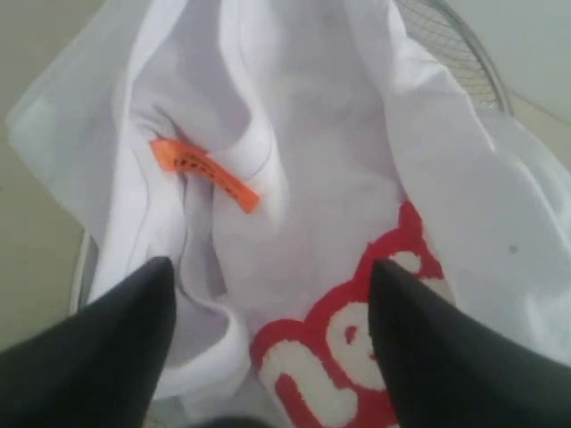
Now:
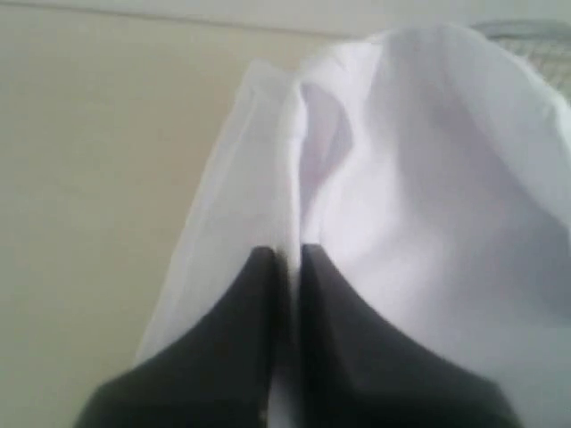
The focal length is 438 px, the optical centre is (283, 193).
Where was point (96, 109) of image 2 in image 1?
out of view
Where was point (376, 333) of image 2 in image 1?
on the gripper
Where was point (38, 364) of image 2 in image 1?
out of view
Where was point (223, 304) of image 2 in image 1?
on the gripper
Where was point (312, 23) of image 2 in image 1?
out of view
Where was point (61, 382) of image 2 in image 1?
out of view
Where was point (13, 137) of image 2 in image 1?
out of view
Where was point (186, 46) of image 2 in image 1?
out of view
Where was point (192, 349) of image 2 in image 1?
on the gripper
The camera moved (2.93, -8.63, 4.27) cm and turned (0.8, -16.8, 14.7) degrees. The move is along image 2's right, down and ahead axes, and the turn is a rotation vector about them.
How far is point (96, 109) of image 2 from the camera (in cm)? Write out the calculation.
In image 1: out of view, so can't triangulate
Depth ~ 27.6 cm
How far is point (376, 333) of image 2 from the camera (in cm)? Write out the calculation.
In image 1: it moves with the camera, so can't triangulate
Depth ~ 7.7 cm
